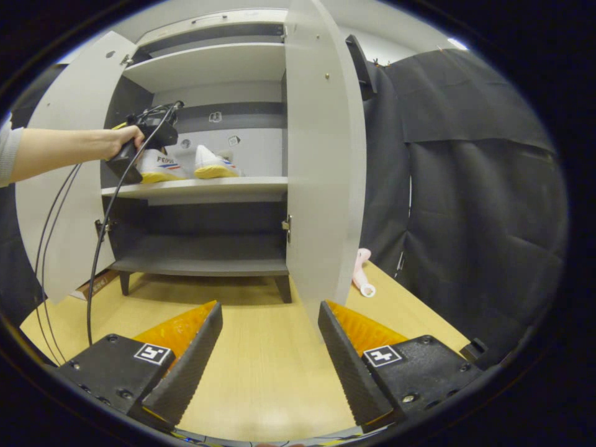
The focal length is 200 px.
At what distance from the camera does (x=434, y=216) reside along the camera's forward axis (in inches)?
33.14

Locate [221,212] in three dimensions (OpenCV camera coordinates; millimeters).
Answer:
(-246, -41, 606)

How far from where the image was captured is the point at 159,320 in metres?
0.311

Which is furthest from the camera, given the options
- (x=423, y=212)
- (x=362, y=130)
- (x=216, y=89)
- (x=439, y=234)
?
(x=423, y=212)

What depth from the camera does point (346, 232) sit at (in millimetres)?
174

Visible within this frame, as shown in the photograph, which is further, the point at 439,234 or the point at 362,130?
the point at 439,234

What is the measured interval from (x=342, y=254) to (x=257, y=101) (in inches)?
26.32

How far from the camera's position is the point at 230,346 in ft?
0.962

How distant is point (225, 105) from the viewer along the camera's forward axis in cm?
54.5

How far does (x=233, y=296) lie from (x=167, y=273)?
0.184m

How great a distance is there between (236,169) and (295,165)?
6.57 inches

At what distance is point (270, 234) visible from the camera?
0.600m

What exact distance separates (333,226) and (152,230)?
25.78 inches

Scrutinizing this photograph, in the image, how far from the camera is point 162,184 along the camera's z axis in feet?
1.071

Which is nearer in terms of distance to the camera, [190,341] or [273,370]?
[190,341]

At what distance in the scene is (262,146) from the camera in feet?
2.005

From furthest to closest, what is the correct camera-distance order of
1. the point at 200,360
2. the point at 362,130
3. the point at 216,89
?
the point at 216,89 → the point at 362,130 → the point at 200,360

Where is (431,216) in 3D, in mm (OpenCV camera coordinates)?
(705, -46, 863)

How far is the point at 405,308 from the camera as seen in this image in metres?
0.461

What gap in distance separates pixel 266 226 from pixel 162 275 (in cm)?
38.9

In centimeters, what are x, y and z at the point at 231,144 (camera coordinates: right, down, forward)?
(-21.4, -30.2, 59.0)

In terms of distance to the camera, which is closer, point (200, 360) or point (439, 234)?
point (200, 360)

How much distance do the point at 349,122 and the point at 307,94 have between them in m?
0.142
